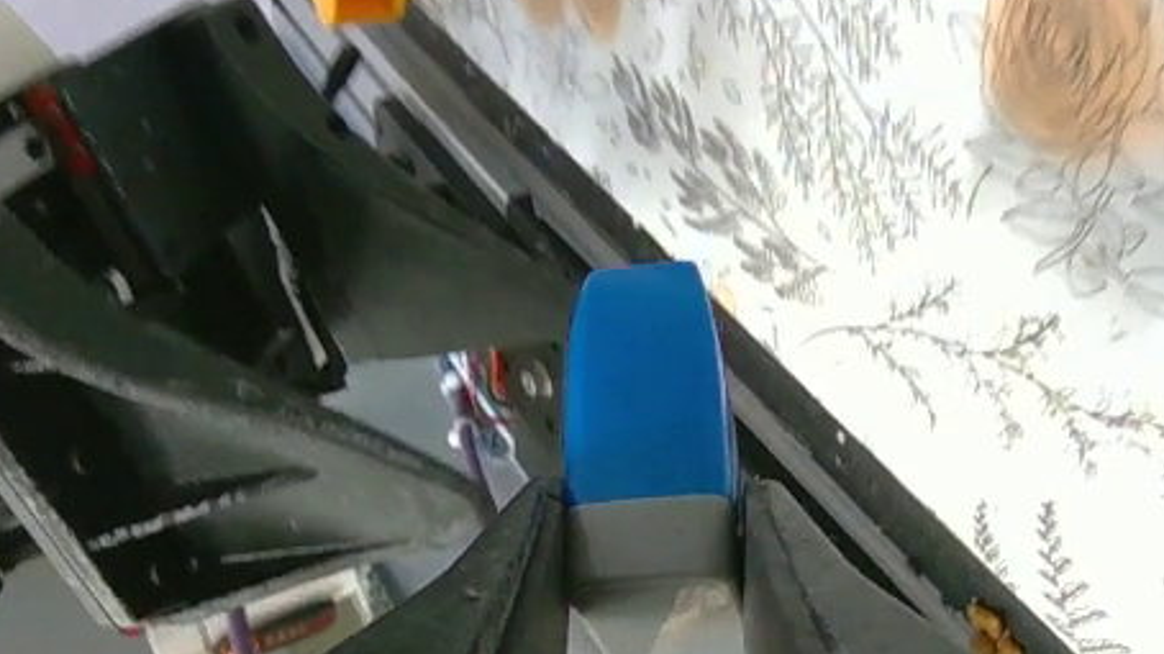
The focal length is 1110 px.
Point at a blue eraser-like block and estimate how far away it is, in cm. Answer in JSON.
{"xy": [647, 421], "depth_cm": 14.2}
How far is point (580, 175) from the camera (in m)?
0.39
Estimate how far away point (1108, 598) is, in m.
0.22
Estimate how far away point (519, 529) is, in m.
0.12
